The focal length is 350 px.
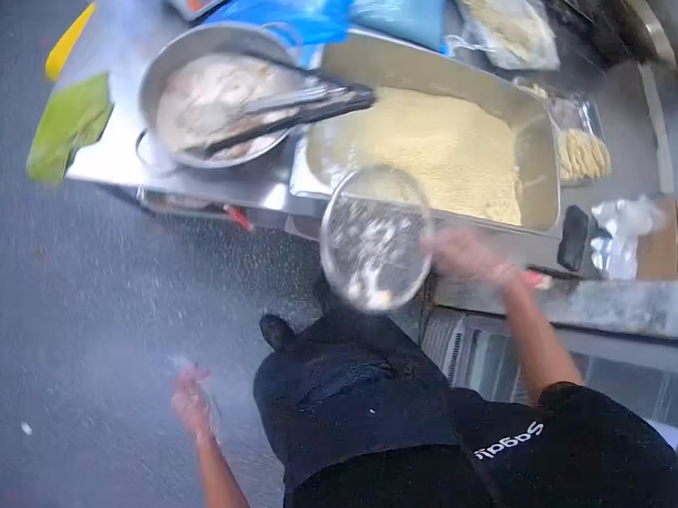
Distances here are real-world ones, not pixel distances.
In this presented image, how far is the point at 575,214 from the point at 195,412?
0.958 m

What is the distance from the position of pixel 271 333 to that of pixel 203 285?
0.320 meters

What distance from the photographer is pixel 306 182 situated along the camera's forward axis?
0.479m

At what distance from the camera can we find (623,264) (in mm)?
699

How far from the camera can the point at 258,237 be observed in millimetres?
1317

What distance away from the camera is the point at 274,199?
74.3 cm

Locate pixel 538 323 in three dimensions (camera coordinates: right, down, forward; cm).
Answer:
(25.1, 8.8, 38.1)

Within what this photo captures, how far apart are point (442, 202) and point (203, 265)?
3.169 ft

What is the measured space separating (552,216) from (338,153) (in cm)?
49.0

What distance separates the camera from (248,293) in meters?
1.292

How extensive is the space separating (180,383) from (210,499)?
7.96 inches

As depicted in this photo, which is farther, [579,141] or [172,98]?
[579,141]

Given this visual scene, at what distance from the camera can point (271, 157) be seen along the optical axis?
644mm

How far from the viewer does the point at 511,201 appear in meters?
0.696

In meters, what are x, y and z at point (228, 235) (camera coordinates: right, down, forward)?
(-0.423, -0.071, 1.292)

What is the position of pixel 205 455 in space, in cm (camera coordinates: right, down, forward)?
(-20.9, 31.2, 44.7)

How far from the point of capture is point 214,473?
0.422 metres

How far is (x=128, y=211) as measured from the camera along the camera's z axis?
46.63 inches

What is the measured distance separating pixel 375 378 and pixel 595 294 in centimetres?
57.7
